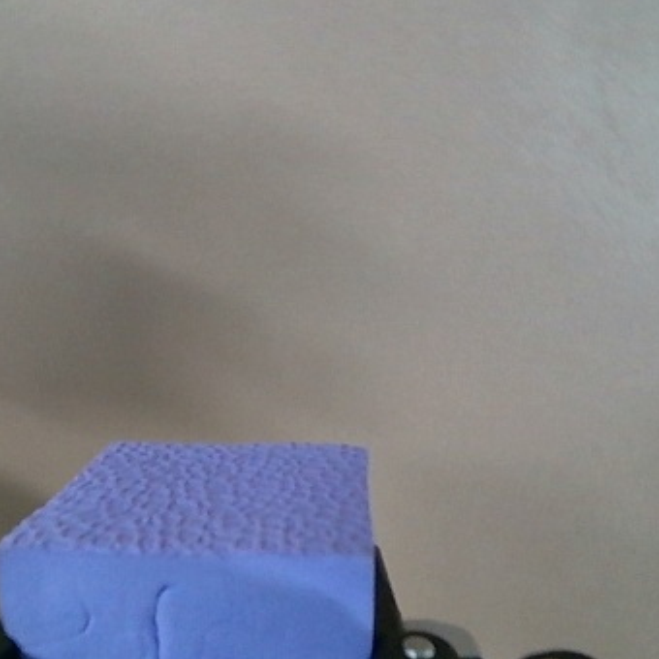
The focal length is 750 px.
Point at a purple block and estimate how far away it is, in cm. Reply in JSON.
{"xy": [188, 594], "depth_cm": 10.8}
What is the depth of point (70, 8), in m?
0.290
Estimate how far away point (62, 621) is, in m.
0.113
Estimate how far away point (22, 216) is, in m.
0.313
